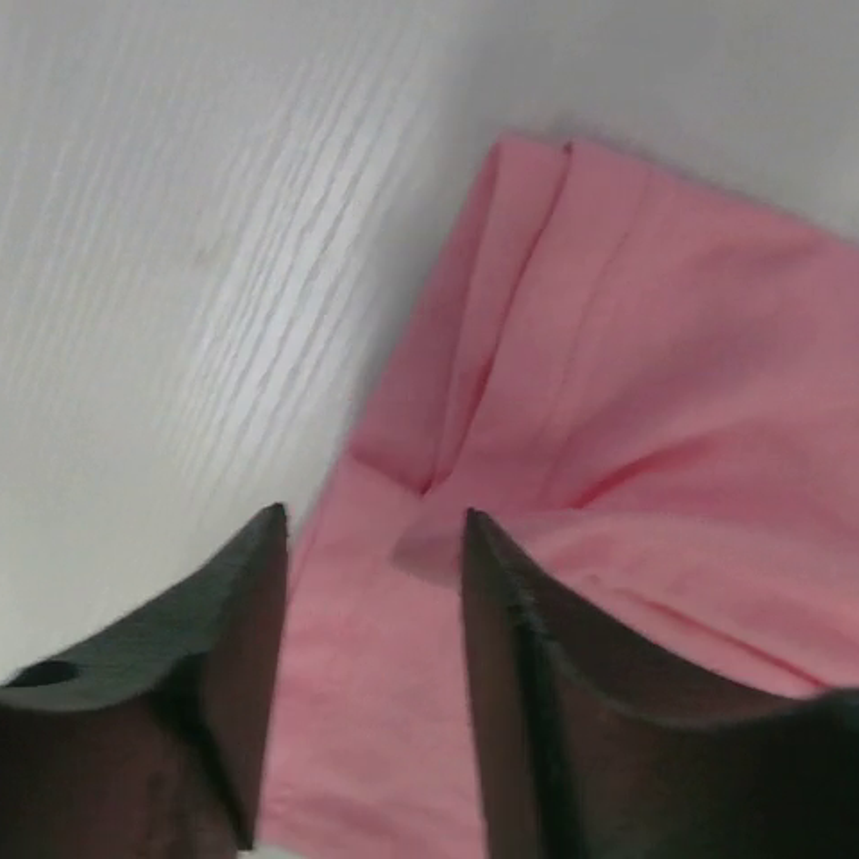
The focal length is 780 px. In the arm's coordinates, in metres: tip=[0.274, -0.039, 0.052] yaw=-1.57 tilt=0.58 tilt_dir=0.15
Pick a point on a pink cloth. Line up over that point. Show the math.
Pink cloth: at (775, 439)
Spot straight below the gripper: (390, 456)
Error right in the image ≈ 0.089 m
Error up in the image ≈ 0.010 m
Image right, in the arm's axes = (cos(yaw), sin(yaw)) = (cos(-1.57), sin(-1.57)) = (0.001, -1.000)
Image up, in the arm's axes = (-sin(yaw), cos(yaw)) = (1.000, 0.001)
Move = error right * image right + error up * image up = 0.089 * (0.001, -1.000) + 0.010 * (1.000, 0.001) = (0.010, -0.089) m
Target = tip + move = (0.274, -0.039) + (0.010, -0.089) = (0.284, -0.128) m
Length of the move = sqrt(0.010^2 + (-0.089)^2) = 0.090 m
Lined up to begin with (within 0.02 m)? 0.090 >= 0.02, so no
